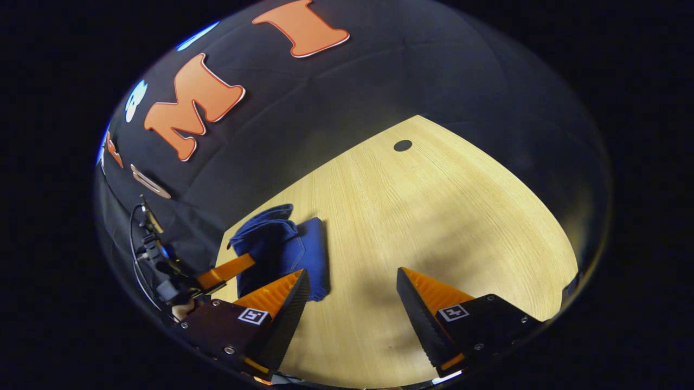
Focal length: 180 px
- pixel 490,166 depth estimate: 255 mm
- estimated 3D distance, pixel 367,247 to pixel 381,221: 63 mm
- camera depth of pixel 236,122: 384 mm
